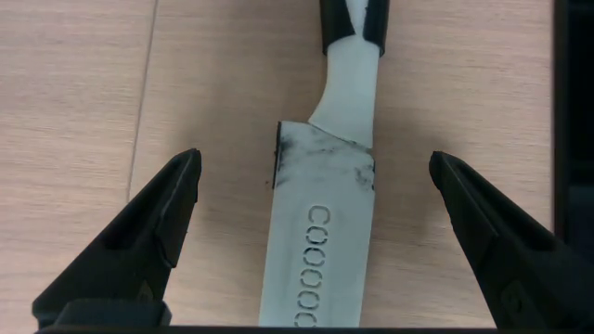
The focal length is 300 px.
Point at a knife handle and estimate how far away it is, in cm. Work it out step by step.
Location: (347, 21)
Endpoints: (322, 27), (386, 27)
Apparent size = 386 - 322 = 64 px
True size: about 2.9 cm
Depth = focal length * true size / apparent size = 300 * 2.9 / 64 = 13.6 cm
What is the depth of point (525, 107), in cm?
13.2
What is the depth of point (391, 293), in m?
0.132
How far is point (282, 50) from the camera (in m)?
0.141
